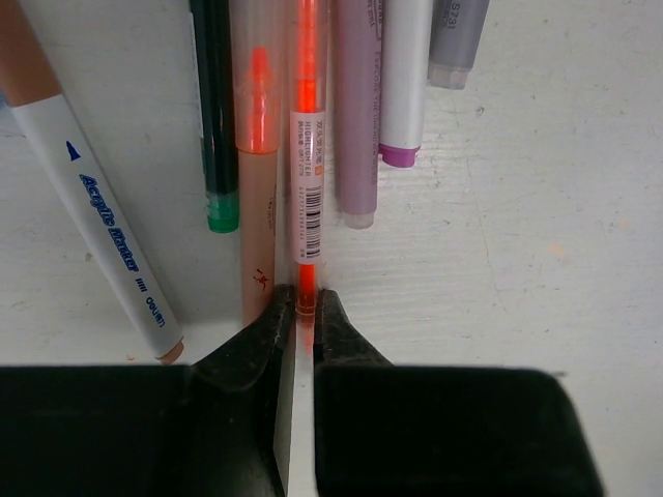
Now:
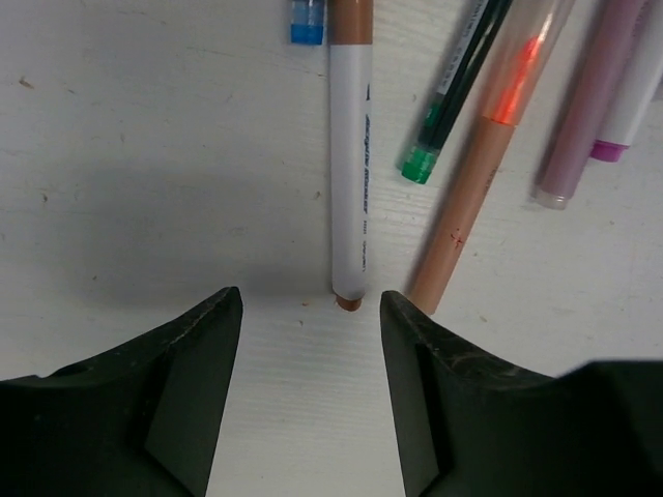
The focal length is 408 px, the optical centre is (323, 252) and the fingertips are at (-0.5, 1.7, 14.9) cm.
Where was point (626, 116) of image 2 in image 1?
[402, 115]
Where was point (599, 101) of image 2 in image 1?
[364, 104]
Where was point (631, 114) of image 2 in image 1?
[405, 112]
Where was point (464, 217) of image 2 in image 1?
[253, 258]
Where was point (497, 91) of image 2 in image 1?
[242, 121]
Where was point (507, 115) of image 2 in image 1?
[260, 144]
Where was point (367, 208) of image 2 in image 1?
[135, 266]
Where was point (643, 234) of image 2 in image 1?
[491, 227]
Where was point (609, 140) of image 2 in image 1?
[395, 145]
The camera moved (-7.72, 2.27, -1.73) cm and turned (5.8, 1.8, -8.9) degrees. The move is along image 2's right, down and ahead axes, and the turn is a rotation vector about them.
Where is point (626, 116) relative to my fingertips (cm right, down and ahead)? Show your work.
In image 1: (402, 115)
Lens distortion: small
Without the rotation = (402, 115) rotated by (-5.8, -1.8, 8.9) degrees = (403, 172)
Disparity in x = 403 − 626 = -223 px
Pixels from centre = 403 − 323 = 80 px
Depth = (focal length × move right − pixels from centre × move ahead) / disparity = (408 × (-7.72) − 80 × (-1.73)) / (-223) = (-3149.76 − (-138.4)) / (-223) = -3011.36 / (-223) = 13.5 cm
Right of the camera ≈ 10.2 cm
Down from the camera ≈ -4.6 cm
From the fingertips = (right, down, depth) − fingertips = (10.2, -4.6, 13.5) − (-0.5, 1.7, 14.9) = (10.7, -6.3, -1.4) cm
Would closing now pinch that exact spot? no
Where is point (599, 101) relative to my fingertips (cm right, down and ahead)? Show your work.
In image 1: (364, 104)
Lens distortion: small
Without the rotation = (364, 104) rotated by (-5.8, -1.8, 8.9) degrees = (369, 156)
Disparity in x = 369 − 599 = -230 px
Pixels from centre = 369 − 323 = 46 px
Depth = (focal length × move right − pixels from centre × move ahead) / disparity = (408 × (-7.72) − 46 × (-1.73)) / (-230) = (-3149.76 − (-79.58)) / (-230) = -3070.18 / (-230) = 13.3 cm
Right of the camera = (x − centre x) × depth / focal length = (599 − 323) × 13.3 / 408 = 9.0 cm
Down from the camera = (y − centre y) × depth / focal length = (101 − 252) × 13.3 / 408 = -4.9 cm
From the fingertips = (right, down, depth) − fingertips = (9.0, -4.9, 13.3) − (-0.5, 1.7, 14.9) = (9.5, -6.6, -1.6) cm
Would closing now pinch that exact spot? no
